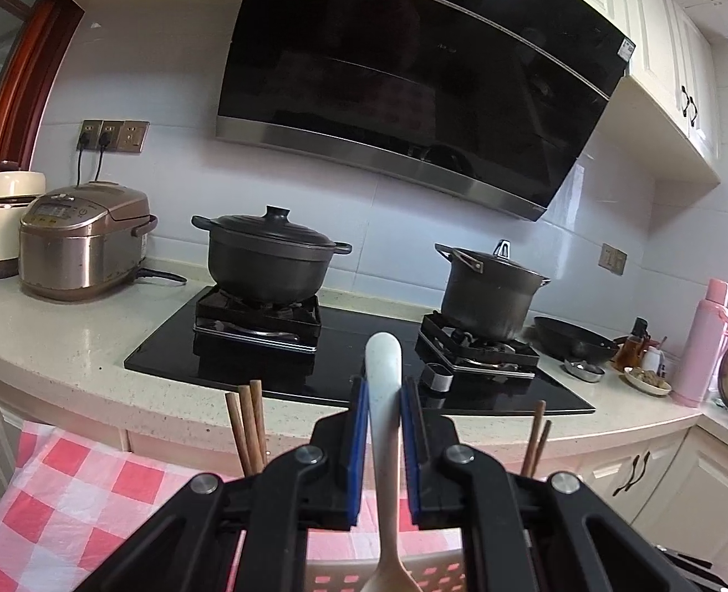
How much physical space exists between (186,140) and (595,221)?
1.37 m

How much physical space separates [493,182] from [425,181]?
0.18 meters

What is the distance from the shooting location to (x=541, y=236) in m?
1.01

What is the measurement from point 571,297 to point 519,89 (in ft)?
2.56

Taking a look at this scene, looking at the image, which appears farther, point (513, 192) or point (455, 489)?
point (513, 192)

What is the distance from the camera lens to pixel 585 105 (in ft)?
2.10

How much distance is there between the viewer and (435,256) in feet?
3.17

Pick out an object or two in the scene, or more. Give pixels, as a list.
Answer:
- cream spoon [387,551]

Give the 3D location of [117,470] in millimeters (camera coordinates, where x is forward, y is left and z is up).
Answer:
(293, 303, -205)

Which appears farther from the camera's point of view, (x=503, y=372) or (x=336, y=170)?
(x=336, y=170)

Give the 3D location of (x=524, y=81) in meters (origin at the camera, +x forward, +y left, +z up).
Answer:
(0.622, -0.365, 0.506)

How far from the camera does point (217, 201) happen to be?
82.0 cm

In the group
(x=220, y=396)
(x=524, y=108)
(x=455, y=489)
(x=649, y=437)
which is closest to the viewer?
(x=455, y=489)

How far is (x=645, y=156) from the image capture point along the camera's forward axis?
3.061ft

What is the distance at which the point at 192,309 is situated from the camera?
600 mm

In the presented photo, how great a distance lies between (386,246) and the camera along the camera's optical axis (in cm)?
93.3

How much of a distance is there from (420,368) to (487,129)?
580mm

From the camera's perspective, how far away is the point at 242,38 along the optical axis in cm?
54.2
